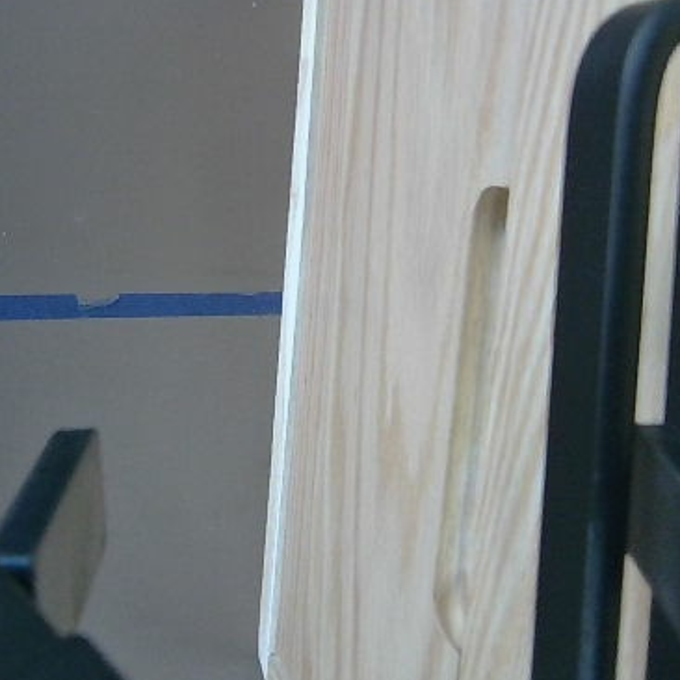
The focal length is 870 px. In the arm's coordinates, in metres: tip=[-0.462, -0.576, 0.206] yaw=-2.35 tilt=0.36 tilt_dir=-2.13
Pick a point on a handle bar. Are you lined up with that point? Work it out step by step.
Handle bar: pixel (601, 359)
Going straight down, the gripper lands at: (164, 282)
Error right in the image ≈ 0.025 m
Error up in the image ≈ 0.025 m (measured parallel to the ground, though from here the point appears below the landing spot)
Image right, in the arm's axes = (cos(yaw), sin(yaw)) = (cos(-2.35), sin(-2.35)) = (-0.703, -0.711)
Image up, in the arm's axes = (-sin(yaw), cos(yaw)) = (0.711, -0.703)
Move = error right × image right + error up × image up = 0.025 × (-0.703, -0.711) + 0.025 × (0.711, -0.703) = (0.000, -0.035) m
New position = tip + move = (-0.462, -0.576) + (0.000, -0.035) = (-0.462, -0.611) m
Distance to move = √(0.000² + (-0.035)²) = 0.035 m
Lined up (within 0.02 m)? 0.035 ≥ 0.02, so no
